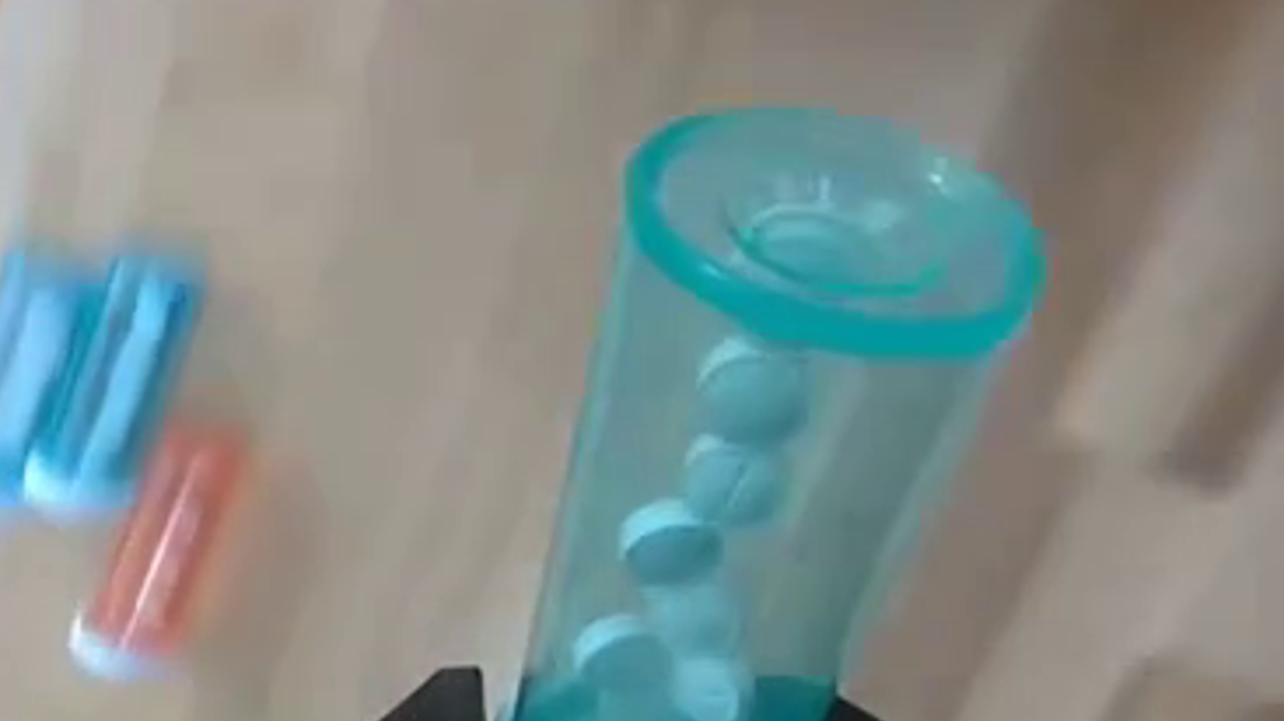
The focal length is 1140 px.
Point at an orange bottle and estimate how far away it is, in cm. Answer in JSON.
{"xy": [127, 631], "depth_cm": 31.6}
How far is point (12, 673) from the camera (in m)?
0.326
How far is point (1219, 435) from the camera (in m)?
0.261
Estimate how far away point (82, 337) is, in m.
0.285
